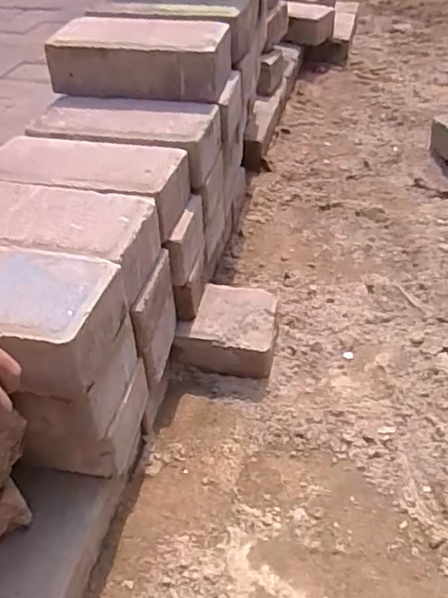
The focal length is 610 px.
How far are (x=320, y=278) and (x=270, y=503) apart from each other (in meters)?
0.363

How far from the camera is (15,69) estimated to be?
4.468 ft

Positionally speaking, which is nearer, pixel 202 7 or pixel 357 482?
pixel 357 482

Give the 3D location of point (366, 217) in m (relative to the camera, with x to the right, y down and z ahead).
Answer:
(0.228, -0.129, 0.969)

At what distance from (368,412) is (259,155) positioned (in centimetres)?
55.9

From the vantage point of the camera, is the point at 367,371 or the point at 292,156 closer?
the point at 367,371

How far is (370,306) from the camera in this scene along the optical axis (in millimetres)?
816

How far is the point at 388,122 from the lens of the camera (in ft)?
4.008

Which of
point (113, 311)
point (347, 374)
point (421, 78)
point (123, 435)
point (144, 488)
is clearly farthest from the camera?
point (421, 78)

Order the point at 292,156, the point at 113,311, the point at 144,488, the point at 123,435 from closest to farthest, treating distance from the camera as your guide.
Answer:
the point at 113,311 < the point at 123,435 < the point at 144,488 < the point at 292,156

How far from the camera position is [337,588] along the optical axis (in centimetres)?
53.9

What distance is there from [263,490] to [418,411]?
0.672ft

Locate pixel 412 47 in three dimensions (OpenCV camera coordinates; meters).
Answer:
(0.460, -0.609, 1.485)

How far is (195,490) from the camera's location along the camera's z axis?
613 mm

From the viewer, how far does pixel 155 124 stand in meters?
0.684

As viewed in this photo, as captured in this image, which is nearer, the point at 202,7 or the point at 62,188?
the point at 62,188

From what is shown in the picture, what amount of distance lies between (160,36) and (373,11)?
1.231m

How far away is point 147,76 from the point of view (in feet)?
2.354

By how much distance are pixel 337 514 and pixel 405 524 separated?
0.066m

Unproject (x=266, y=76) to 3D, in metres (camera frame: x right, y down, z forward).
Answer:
(0.088, -0.451, 1.249)

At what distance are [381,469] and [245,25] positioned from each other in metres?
0.583

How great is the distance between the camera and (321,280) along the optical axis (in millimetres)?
866

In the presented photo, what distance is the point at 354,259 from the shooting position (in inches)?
35.20
